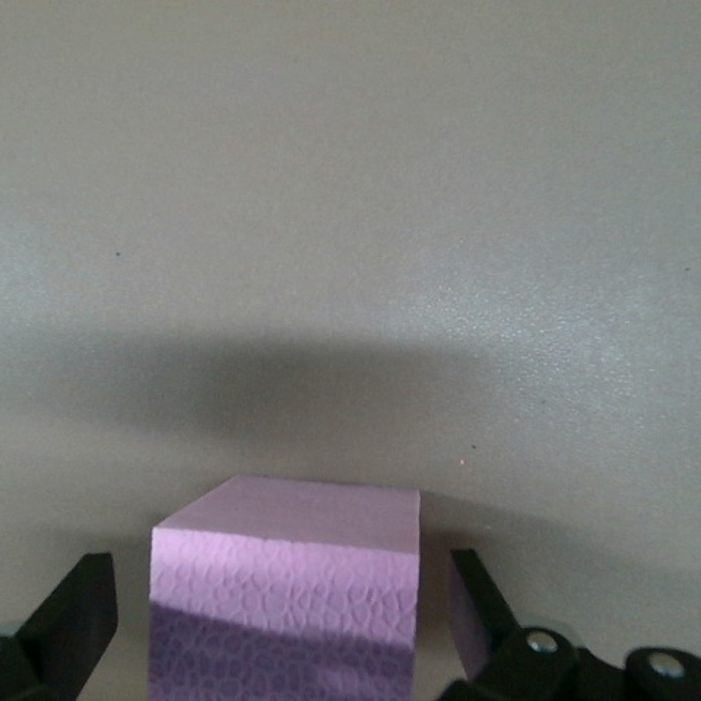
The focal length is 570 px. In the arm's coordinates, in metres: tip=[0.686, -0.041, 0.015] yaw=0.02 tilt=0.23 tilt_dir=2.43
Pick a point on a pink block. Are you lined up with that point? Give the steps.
Pink block: pixel (285, 577)
Going straight down, the gripper lands at: (282, 558)
Gap right in the picture ≈ 0.010 m
Gap up in the picture ≈ 0.009 m (measured in the arm's xy plane; from this camera angle, the point appears below the landing spot)
Picture right, in the arm's axes = (cos(yaw), sin(yaw)) = (cos(0.02), sin(0.02)) = (1.000, 0.020)
Picture up, in the arm's axes = (-sin(yaw), cos(yaw)) = (-0.020, 1.000)
Move = gap right × picture right + gap up × picture up = 0.010 × (1.000, 0.020) + 0.009 × (-0.020, 1.000) = (0.010, 0.009) m
New position = tip + move = (0.686, -0.041) + (0.010, 0.009) = (0.696, -0.032) m
Distance to move = √(0.010² + 0.009²) = 0.013 m
Lined up (within 0.02 m)? 0.013 < 0.02, so yes
